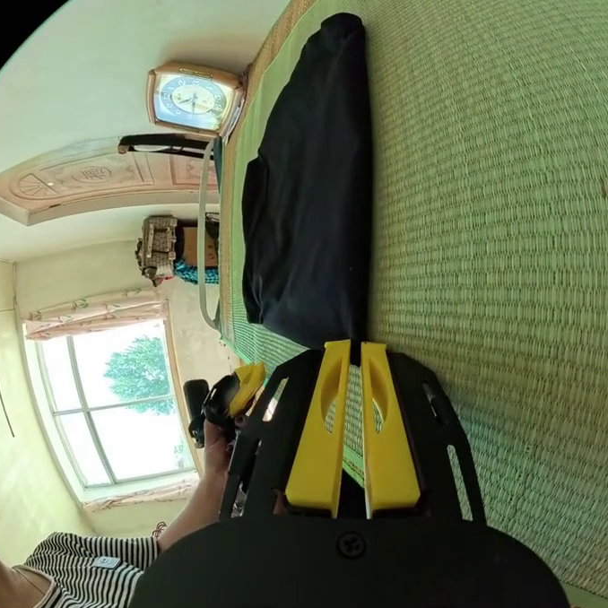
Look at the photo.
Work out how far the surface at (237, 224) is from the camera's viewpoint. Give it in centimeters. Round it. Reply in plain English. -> It's roughly 68 centimeters from the lens.
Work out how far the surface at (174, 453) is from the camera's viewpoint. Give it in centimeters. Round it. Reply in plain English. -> It's roughly 290 centimeters from the lens.
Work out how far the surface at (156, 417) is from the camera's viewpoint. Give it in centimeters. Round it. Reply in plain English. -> It's roughly 282 centimeters from the lens.
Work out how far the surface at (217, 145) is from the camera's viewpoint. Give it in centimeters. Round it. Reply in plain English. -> It's roughly 99 centimeters from the lens.
